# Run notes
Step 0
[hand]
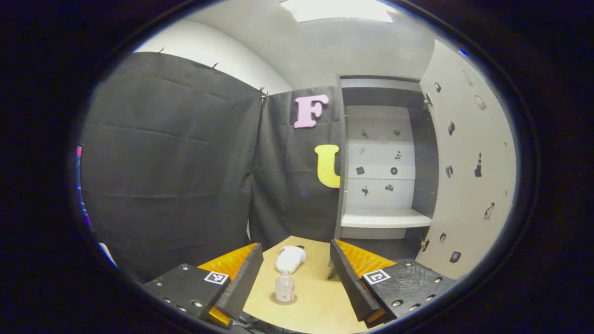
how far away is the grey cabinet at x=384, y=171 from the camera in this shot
667 mm
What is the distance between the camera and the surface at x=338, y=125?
980 mm
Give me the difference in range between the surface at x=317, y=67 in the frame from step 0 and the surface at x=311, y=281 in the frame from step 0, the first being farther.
1288 mm
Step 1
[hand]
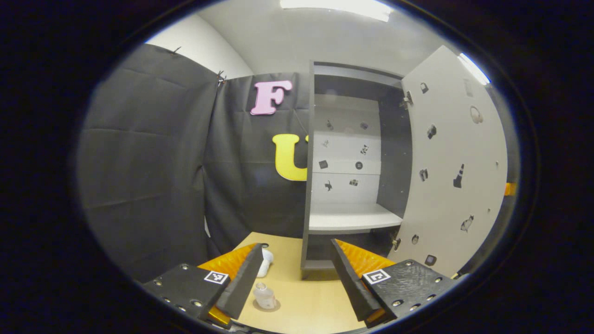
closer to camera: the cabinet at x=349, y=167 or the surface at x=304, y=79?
the cabinet at x=349, y=167
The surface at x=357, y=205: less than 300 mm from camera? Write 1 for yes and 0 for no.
0
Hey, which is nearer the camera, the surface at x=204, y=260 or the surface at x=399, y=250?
the surface at x=399, y=250
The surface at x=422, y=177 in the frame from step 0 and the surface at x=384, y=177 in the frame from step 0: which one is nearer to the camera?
the surface at x=422, y=177 in the frame from step 0
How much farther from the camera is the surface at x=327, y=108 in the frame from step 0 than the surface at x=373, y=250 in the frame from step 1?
507 mm
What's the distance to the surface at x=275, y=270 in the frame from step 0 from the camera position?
553 mm
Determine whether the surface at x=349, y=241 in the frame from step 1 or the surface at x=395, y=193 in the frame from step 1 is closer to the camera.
the surface at x=395, y=193 in the frame from step 1
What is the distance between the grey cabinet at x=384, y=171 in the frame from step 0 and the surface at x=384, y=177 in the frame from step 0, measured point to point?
30 mm
